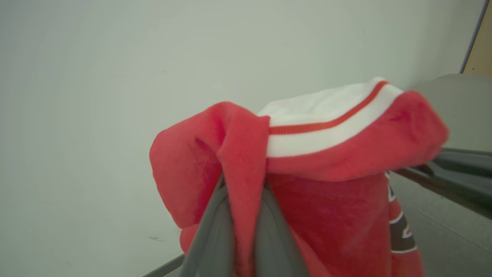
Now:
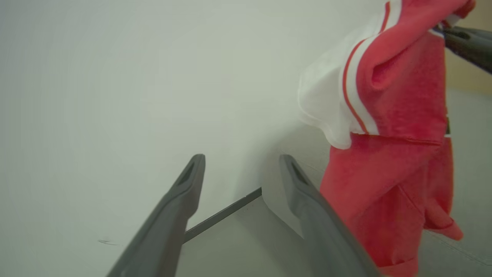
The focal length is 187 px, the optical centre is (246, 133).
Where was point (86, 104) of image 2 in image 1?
[142, 120]
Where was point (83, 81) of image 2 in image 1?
[139, 101]
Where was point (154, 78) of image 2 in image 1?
[198, 94]
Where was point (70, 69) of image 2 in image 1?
[129, 91]
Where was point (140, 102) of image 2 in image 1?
[186, 116]
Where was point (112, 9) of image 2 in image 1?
[162, 36]
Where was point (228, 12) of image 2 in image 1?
[264, 25]
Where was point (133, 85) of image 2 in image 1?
[180, 101]
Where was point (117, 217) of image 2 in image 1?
[165, 217]
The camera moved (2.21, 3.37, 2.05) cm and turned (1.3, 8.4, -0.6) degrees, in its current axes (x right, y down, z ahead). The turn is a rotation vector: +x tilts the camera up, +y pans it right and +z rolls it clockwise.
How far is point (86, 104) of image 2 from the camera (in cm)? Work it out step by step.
Same point in image 1: (142, 120)
Lens distortion: too large to triangulate
Estimated depth ≈ 33.2 cm
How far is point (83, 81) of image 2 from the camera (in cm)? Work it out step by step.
Same point in image 1: (139, 101)
Lens distortion: too large to triangulate
Estimated depth ≈ 31.8 cm
